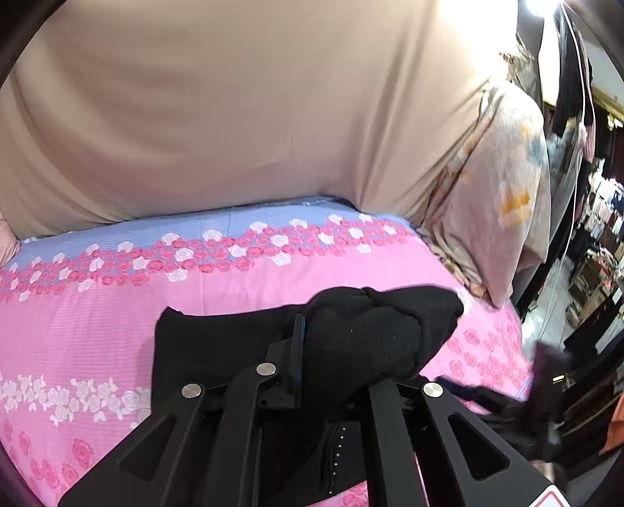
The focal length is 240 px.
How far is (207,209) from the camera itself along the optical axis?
50.4 centimetres

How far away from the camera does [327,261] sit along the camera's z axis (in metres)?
0.474

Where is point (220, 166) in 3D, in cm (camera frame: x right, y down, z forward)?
(-17.4, -17.8, 40.4)

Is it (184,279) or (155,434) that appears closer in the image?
(155,434)

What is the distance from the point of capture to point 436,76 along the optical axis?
1.251 feet

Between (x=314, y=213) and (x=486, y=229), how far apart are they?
1.500 feet

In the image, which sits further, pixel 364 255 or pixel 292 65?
pixel 364 255

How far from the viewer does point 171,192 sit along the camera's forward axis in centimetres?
40.9

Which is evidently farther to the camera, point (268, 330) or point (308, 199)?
point (308, 199)

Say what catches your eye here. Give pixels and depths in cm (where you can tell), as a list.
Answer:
- pale floral pillow [503,187]: 43.2 cm
- beige draped cloth [234,117]: 33.8 cm
- black soft fabric pants [374,335]

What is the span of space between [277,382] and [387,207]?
0.651 meters

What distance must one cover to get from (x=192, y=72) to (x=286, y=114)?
0.188m

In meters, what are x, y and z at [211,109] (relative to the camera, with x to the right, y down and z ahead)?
(-0.164, -0.246, 0.308)

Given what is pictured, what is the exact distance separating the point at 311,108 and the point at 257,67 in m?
0.134

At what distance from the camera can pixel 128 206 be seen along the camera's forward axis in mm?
400

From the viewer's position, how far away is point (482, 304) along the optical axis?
554mm

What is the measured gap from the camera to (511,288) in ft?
1.931

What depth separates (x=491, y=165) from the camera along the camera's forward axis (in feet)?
1.459
